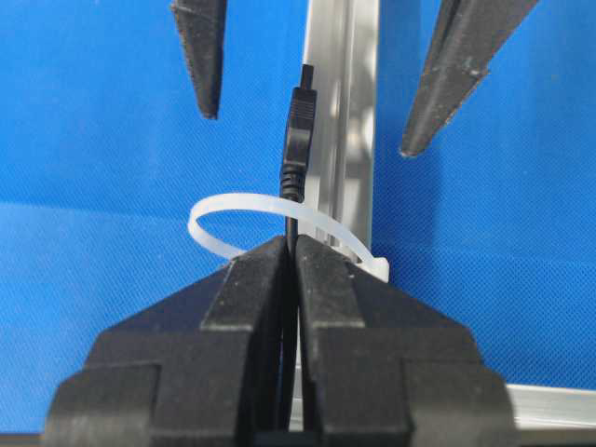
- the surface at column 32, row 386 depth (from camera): 21.8 cm
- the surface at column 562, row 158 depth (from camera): 25.7 cm
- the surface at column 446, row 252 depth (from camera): 23.9 cm
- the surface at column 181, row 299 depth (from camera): 10.5 cm
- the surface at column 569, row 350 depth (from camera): 22.2 cm
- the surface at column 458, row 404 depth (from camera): 7.1 cm
